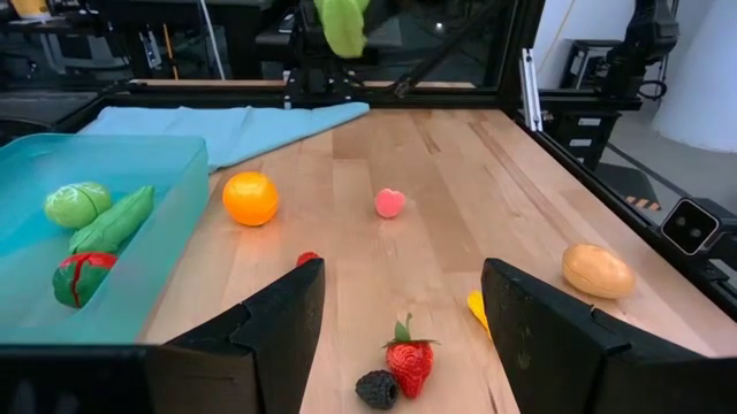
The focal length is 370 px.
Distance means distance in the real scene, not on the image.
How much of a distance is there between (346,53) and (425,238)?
196 millimetres

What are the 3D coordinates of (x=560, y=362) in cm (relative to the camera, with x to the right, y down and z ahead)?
(3.5, 2.8, 6.9)

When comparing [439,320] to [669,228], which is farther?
[669,228]

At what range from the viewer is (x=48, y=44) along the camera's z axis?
2.280 meters

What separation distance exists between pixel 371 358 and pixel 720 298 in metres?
0.321

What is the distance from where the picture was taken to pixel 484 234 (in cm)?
39.6

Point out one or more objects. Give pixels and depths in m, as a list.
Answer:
- strawberry (410,357): 0.243 m

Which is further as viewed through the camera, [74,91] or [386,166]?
[74,91]

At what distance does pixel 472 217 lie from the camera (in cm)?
41.9

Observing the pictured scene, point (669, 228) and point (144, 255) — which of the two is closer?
point (144, 255)

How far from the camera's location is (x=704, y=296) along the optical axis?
0.336 m

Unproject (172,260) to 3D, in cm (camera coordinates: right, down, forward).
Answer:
(-17.6, 4.4, 32.6)

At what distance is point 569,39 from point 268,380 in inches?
149.05

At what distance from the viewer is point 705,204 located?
35.3 centimetres

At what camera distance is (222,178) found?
1.538ft

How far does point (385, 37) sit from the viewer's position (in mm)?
976

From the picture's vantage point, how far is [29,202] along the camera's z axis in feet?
1.244

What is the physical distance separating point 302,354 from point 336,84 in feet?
2.180
